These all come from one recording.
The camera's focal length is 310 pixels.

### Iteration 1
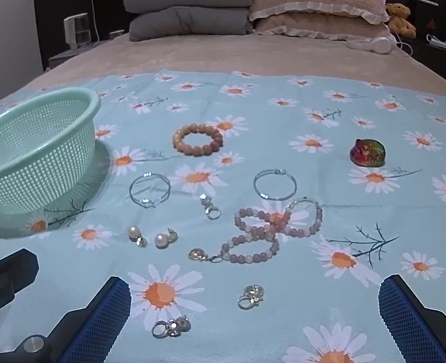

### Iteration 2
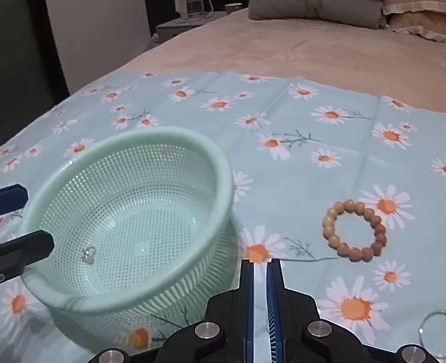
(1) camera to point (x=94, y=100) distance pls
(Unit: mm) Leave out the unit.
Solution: 665
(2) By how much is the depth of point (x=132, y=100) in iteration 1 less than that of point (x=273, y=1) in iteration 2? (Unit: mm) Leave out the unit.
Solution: 615
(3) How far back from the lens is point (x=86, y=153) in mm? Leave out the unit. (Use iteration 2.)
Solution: 316
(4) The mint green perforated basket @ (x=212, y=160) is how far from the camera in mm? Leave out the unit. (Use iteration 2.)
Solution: 263
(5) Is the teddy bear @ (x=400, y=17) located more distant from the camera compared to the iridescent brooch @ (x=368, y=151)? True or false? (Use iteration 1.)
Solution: true
